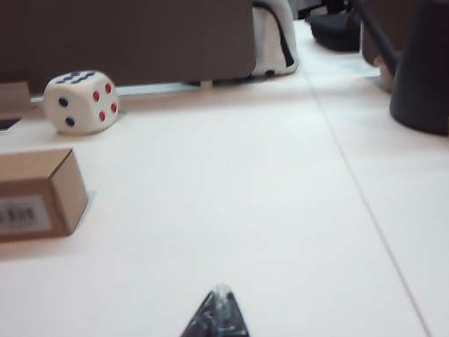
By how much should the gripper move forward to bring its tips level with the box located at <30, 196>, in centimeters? About 21.9 centimeters
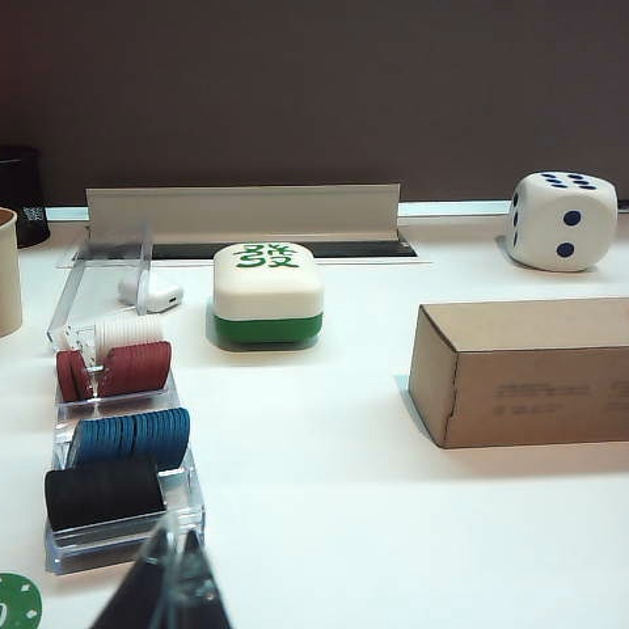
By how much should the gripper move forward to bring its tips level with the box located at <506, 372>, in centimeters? About 21.9 centimeters
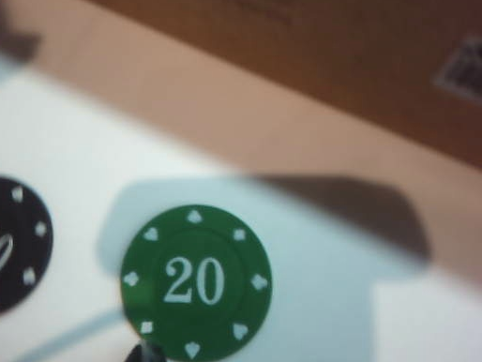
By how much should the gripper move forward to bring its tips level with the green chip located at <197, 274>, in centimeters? About 1.8 centimeters
